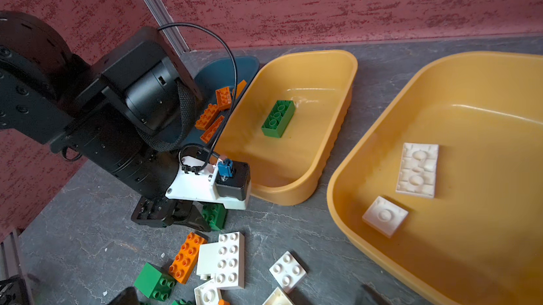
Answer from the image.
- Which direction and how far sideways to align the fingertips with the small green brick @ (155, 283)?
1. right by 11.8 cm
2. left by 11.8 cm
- 2.
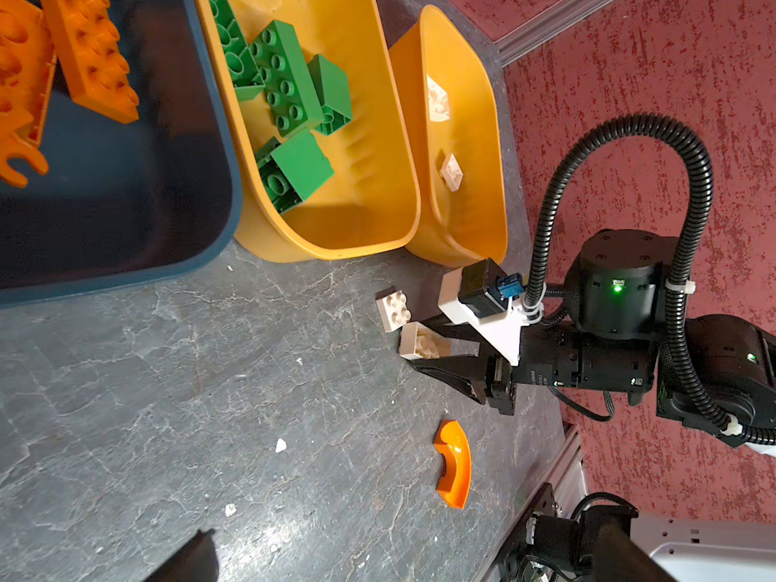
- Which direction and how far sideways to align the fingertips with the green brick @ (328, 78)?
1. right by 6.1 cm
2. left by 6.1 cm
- 2.
